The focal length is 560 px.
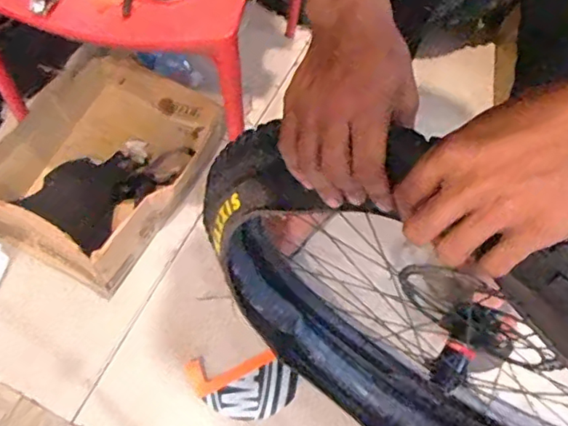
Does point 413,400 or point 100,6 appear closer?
point 100,6

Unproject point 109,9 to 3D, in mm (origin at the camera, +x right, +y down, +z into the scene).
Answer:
(-231, -269, 723)

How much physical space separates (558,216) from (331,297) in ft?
1.756

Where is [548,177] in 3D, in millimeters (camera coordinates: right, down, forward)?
(146, -20, 314)

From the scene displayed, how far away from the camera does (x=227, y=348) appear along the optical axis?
37.73 inches

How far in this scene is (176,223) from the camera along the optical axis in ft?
3.462

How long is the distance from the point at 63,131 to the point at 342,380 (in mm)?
708

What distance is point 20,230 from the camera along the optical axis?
0.984 m

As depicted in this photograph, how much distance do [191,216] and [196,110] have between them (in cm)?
20.4

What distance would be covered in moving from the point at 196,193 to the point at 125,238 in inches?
7.55

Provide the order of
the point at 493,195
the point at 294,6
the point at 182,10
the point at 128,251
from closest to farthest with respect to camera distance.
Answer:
1. the point at 493,195
2. the point at 182,10
3. the point at 128,251
4. the point at 294,6

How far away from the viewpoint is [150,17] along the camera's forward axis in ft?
2.355

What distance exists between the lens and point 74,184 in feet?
3.438

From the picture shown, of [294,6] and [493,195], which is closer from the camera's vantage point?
[493,195]

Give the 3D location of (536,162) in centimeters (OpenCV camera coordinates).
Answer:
(13.9, -2.8, 31.4)

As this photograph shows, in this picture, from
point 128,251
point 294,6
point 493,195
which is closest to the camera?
point 493,195

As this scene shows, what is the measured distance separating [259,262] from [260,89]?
0.493 metres

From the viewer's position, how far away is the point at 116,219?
1025mm

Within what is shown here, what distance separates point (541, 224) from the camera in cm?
32.0

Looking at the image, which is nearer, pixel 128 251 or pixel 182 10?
pixel 182 10

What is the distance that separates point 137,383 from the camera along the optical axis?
925mm

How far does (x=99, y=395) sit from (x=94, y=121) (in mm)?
528

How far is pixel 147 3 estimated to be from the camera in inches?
28.43
